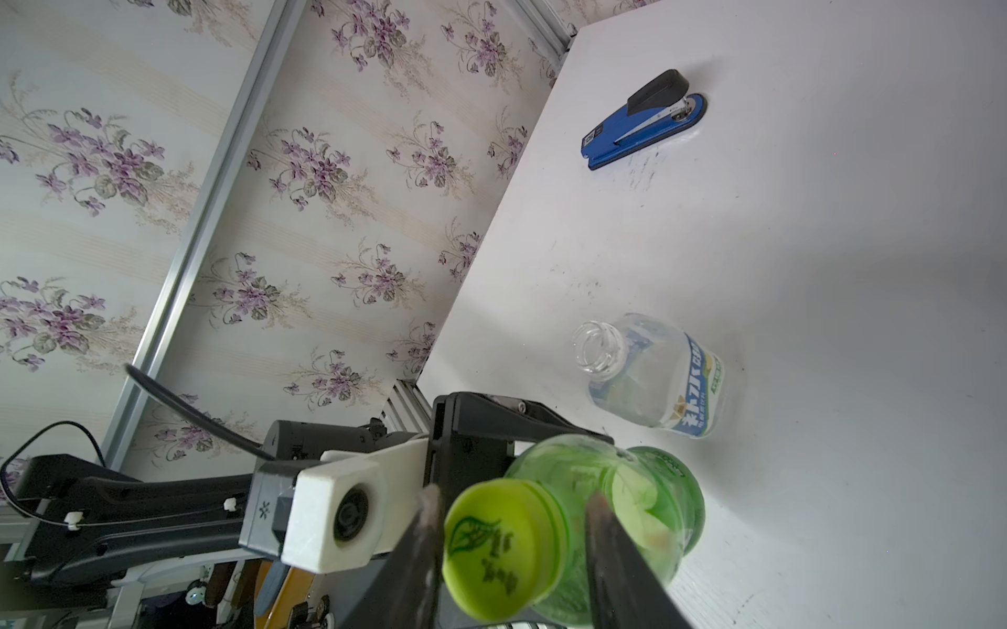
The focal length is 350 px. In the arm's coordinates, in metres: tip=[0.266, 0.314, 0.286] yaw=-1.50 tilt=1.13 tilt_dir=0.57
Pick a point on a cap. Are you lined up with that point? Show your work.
Cap: pixel (502, 551)
Spot straight below the gripper: (509, 513)
Gap right in the image ~ -0.001 m
Gap up in the image ~ -0.008 m
Image right, in the arm's axes = (cos(yaw), sin(yaw)) = (cos(-1.50), sin(-1.50)) = (0.071, -0.997)
Image up, in the arm's axes = (-sin(yaw), cos(yaw)) = (0.997, 0.071)
Move = gap right * image right + gap up * image up = -0.001 * (0.071, -0.997) + (-0.008) * (0.997, 0.071) = (-0.008, 0.000) m
Goal = tip + move = (0.266, 0.314) + (-0.008, 0.000) = (0.258, 0.314) m
Length of the move = sqrt((-0.008)**2 + 0.000**2) = 0.008 m
Lined up (within 0.02 m)? 0.008 < 0.02, so yes
